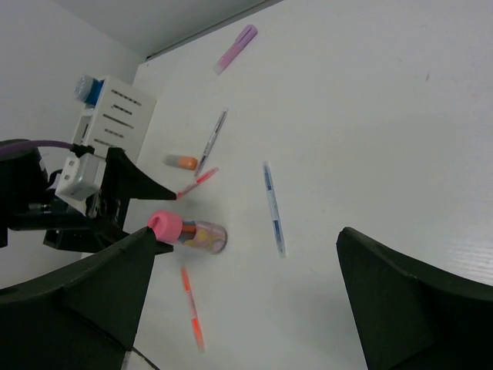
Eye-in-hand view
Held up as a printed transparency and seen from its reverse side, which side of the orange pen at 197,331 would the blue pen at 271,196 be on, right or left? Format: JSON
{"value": "left"}
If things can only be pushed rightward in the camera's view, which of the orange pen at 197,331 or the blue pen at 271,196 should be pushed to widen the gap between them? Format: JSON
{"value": "the blue pen"}
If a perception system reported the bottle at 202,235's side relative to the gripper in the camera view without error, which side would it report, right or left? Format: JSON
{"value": "left"}
